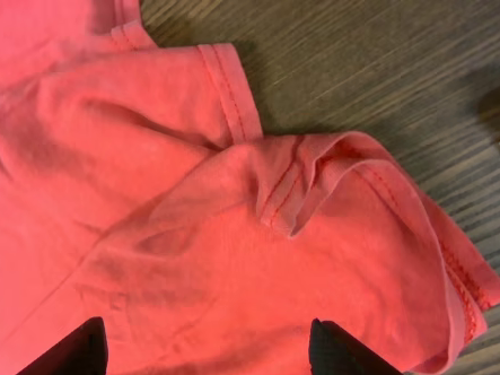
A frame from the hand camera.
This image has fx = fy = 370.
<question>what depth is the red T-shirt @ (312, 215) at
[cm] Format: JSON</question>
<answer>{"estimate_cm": 15.7}</answer>
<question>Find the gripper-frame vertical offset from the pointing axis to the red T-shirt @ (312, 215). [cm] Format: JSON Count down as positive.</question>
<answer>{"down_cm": -0.1}</answer>
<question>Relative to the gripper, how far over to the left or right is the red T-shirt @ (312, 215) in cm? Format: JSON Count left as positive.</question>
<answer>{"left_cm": -4.0}</answer>
